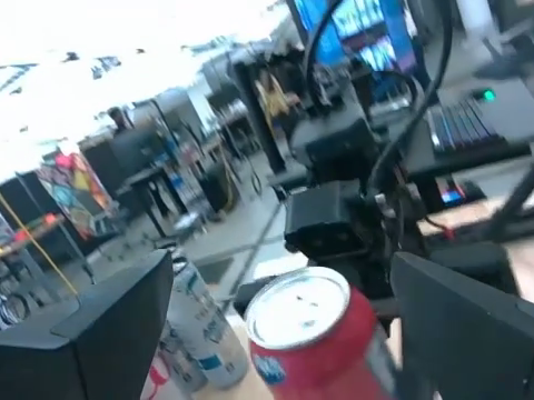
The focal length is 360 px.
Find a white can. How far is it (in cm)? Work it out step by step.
Location: (196, 317)
Opposite edges: (180, 337), (222, 313)
Apparent span = sqrt((222 - 180)^2 + (337 - 313)^2) = 48 px
True span: about 5.3 cm
Distance from the camera = focal length * true span / apparent span = 360 * 5.3 / 48 = 39.8 cm
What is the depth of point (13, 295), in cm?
310.2
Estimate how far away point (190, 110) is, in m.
5.053
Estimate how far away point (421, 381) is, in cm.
18.4
